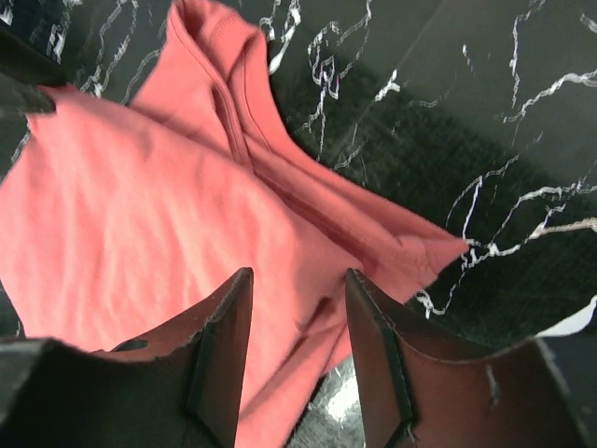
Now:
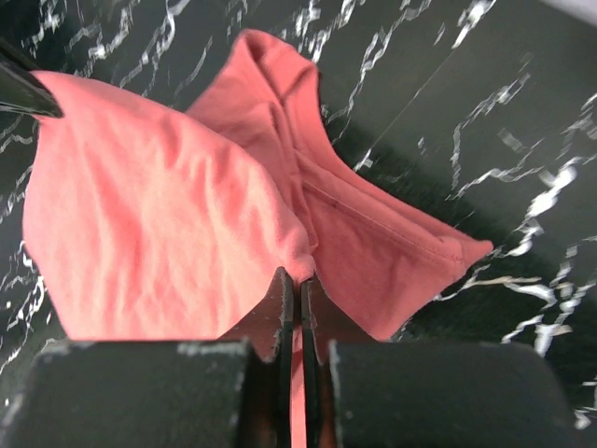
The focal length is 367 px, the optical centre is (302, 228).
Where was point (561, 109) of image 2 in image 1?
out of view
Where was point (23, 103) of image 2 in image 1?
moved
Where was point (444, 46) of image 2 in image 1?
out of view
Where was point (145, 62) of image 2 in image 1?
[122, 1]
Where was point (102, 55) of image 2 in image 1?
[77, 1]
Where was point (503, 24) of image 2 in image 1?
out of view
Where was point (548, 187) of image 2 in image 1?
out of view
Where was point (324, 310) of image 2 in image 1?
on the gripper
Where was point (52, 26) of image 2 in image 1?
out of view
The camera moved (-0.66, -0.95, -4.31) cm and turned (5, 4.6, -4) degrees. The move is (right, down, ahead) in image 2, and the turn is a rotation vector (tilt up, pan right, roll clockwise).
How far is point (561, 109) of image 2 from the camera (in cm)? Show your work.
In image 1: out of view, so can't triangulate
Depth by eye ~ 19.1 cm
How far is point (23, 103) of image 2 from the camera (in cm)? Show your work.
In image 1: it moved, so can't triangulate
Depth by eye ~ 21.1 cm
